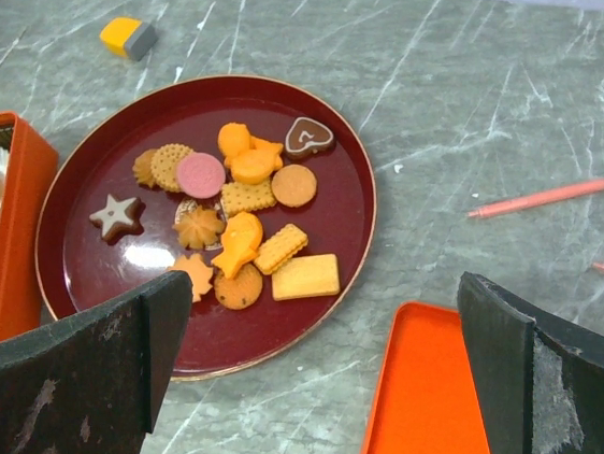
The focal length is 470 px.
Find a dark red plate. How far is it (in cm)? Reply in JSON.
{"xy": [87, 269], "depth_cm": 41.5}
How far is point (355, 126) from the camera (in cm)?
47.2
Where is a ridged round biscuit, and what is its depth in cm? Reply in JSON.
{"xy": [173, 152], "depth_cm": 43.9}
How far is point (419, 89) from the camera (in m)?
0.490
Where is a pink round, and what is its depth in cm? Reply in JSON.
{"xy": [198, 172], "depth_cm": 43.3}
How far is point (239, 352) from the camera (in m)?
0.373
